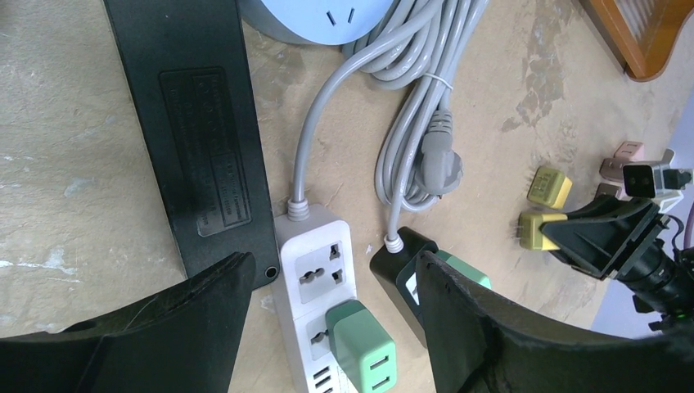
Along the image's horizontal, which way should someone push the yellow plug @ (550, 187) to move it toward the black power strip @ (179, 36), right or left? left
If the items were numbered upward starting from the bottom of the picture, which of the black power strip @ (179, 36) or the yellow plug @ (550, 187) gets the larger number? the black power strip
Which would a tape measure from the camera show a smaller reading for, the black power strip @ (179, 36) or the yellow plug @ (550, 187)? the black power strip
Taking x as the pixel column, increasing rightward, which object would argmin over x return: the yellow plug @ (550, 187) or the black power strip @ (179, 36)? the black power strip
If the true camera distance of the black power strip @ (179, 36) were mistakenly recorded as the distance of the yellow plug @ (550, 187), would the recorded value for the yellow plug @ (550, 187) be too high or too low? too low
After turning the picture upside down, would the yellow plug @ (550, 187) end up nearer the bottom edge than the black power strip @ (179, 36)? no
